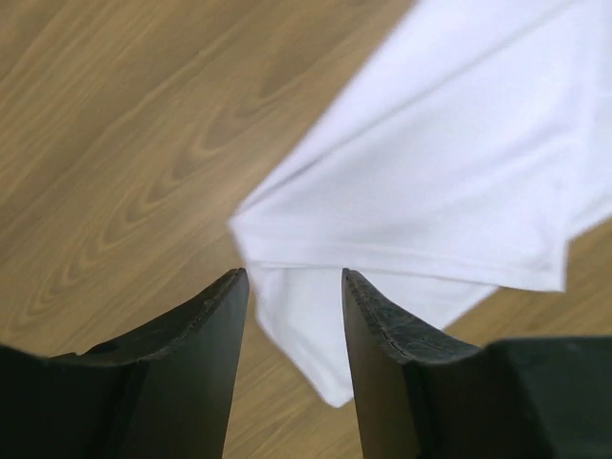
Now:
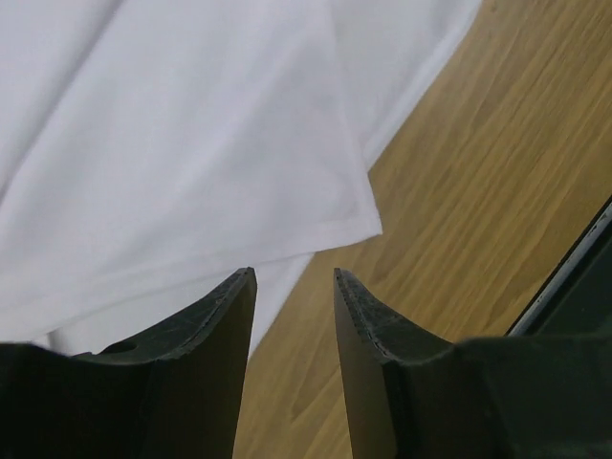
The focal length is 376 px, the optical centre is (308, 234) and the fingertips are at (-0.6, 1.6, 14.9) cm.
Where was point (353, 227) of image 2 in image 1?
[537, 279]
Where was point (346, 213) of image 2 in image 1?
[539, 267]
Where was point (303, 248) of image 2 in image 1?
[494, 279]
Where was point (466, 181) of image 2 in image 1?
out of view
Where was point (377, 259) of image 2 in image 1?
[537, 312]
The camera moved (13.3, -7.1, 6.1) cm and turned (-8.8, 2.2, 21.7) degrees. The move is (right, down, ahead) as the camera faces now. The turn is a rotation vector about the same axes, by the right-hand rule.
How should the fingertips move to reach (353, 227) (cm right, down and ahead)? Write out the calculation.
Match in image 1: (537, 279)
Lens distortion: small
Without the rotation = (537, 279) rotated by (8.8, -2.2, -21.7) degrees = (510, 138)
Disparity in x = 510 - 353 = 157 px
Pixels from centre = 510 - 308 = 202 px
Depth = (focal length * move right - pixels from centre * move ahead) / disparity = (376 * 13.3 - 202 * 6.1) / 157 = (5000.8 - 1232.2) / 157 = 3768.6 / 157 = 24.0 cm
Right of the camera = (x - centre x) * depth / focal length = (353 - 308) * 24.0 / 376 = 2.9 cm
Down from the camera = (y - centre y) * depth / focal length = (227 - 234) * 24.0 / 376 = -0.4 cm
Offset = (right, down, depth) - fingertips = (2.9, -0.4, 24.0) - (-0.6, 1.6, 14.9) = (3.5, -2.0, 9.1) cm
Between the fingers? no
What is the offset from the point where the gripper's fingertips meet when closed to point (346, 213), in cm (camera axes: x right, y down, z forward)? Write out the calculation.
Match in image 1: (539, 267)
Lens distortion: small
Without the rotation = (539, 267) rotated by (8.8, -2.2, -21.7) degrees = (508, 126)
Disparity in x = 508 - 346 = 162 px
Pixels from centre = 508 - 308 = 200 px
Depth = (focal length * move right - pixels from centre * move ahead) / disparity = (376 * 13.3 - 200 * 6.1) / 162 = (5000.8 - 1220) / 162 = 3780.8 / 162 = 23.3 cm
Right of the camera = (x - centre x) * depth / focal length = (346 - 308) * 23.3 / 376 = 2.4 cm
Down from the camera = (y - centre y) * depth / focal length = (213 - 234) * 23.3 / 376 = -1.3 cm
Offset = (right, down, depth) - fingertips = (2.4, -1.3, 23.3) - (-0.6, 1.6, 14.9) = (3.0, -2.9, 8.4) cm
Between the fingers? no
